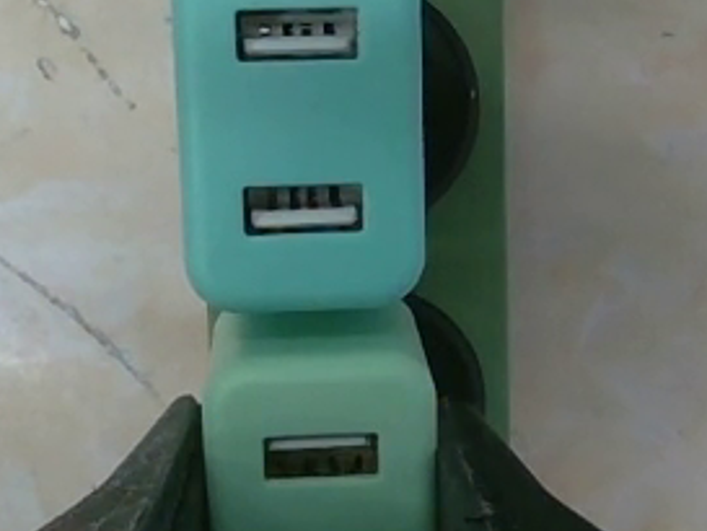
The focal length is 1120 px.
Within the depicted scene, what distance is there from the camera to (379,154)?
0.115m

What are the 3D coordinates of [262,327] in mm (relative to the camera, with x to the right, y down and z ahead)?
(-10, 7, 126)

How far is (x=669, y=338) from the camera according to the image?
0.660 feet

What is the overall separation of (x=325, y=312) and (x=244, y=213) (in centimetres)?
1.8

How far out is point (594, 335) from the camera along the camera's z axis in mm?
200

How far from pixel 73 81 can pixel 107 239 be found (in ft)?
0.089

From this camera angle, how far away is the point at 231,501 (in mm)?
120

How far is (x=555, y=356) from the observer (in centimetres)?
20.1

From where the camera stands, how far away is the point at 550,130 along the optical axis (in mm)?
194

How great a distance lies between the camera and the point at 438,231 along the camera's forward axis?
166mm

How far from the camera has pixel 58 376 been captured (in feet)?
0.644

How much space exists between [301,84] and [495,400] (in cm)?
7.3

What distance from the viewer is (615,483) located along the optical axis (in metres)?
0.205

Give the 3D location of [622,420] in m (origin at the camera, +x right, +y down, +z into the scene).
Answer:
(0.049, 0.028, 0.203)

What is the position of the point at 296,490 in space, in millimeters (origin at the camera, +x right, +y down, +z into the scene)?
(-6, 24, 120)

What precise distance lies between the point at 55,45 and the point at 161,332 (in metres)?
0.052

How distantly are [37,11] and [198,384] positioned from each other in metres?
0.069
